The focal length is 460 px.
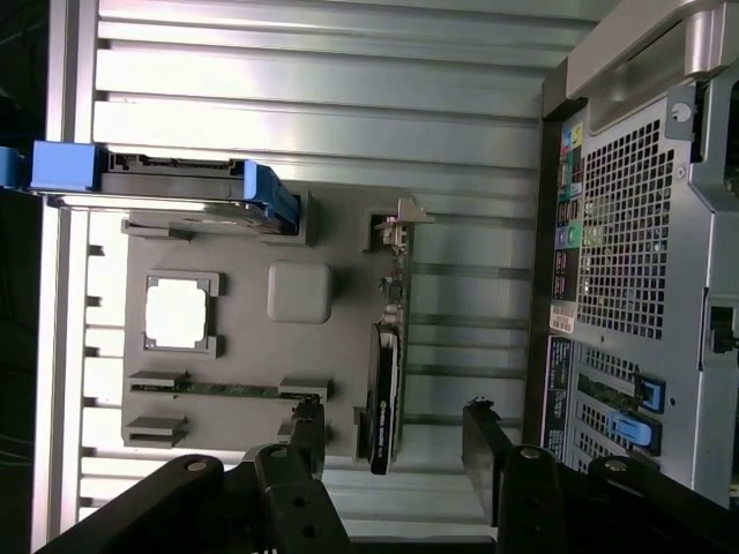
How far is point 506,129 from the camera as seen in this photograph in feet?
1.16

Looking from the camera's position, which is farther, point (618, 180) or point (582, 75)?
point (582, 75)

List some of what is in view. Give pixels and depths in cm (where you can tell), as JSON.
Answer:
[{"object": "gpu", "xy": [386, 399], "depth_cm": 27.7}, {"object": "bracket", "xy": [400, 221]}]

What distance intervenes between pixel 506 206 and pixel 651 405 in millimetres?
185

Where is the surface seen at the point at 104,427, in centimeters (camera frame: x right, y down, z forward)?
(-21.0, 11.5, 35.8)

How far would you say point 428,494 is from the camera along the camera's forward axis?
361mm

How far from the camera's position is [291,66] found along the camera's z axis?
0.35 meters

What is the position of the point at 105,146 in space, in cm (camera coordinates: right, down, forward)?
(-20.6, -10.8, 35.4)

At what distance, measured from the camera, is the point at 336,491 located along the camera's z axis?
0.36 m

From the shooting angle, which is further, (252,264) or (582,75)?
(252,264)

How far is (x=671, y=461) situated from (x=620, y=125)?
0.18 m

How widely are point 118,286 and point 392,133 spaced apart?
0.806ft

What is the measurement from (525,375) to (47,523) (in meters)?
0.40

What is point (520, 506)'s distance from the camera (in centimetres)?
8.2

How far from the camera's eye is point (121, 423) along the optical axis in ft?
1.15

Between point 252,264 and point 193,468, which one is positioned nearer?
point 193,468

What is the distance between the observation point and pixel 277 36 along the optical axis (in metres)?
0.35

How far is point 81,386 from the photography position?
35.6 cm
